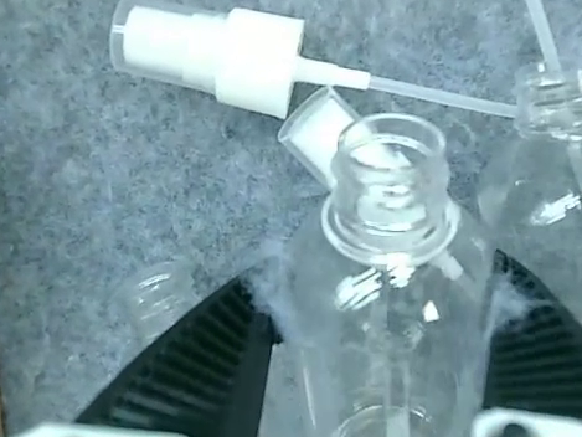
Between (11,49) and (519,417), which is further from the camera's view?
(11,49)

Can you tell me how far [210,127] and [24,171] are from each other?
5.7cm

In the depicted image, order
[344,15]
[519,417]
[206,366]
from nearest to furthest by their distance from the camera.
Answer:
[519,417], [206,366], [344,15]

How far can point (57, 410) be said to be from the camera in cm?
19.3

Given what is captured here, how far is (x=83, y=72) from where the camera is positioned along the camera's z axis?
152 millimetres

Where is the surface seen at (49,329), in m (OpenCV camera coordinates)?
(-0.076, 0.035, 0.183)

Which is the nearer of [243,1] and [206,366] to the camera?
[206,366]

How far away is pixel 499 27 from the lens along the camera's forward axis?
0.440 ft

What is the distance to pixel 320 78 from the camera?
12.9 cm

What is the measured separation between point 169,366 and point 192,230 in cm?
7.0

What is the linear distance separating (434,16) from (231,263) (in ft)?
0.290

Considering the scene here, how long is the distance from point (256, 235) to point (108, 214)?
4.4 centimetres

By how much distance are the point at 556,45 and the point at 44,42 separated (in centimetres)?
13.2

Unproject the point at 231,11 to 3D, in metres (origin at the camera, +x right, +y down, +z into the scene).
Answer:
(-0.014, -0.048, 0.130)

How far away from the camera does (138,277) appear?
17.2 cm

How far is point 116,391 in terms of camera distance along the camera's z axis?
91 millimetres

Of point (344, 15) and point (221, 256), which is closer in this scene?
point (344, 15)

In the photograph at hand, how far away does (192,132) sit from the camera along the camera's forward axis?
6.08 inches

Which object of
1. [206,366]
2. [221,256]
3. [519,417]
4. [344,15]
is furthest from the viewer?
[221,256]

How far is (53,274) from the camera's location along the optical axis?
0.576 feet

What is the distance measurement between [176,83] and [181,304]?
0.070 m

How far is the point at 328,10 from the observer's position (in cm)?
13.8

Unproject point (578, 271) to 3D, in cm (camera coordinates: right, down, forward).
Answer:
(7.7, 1.4, 14.7)
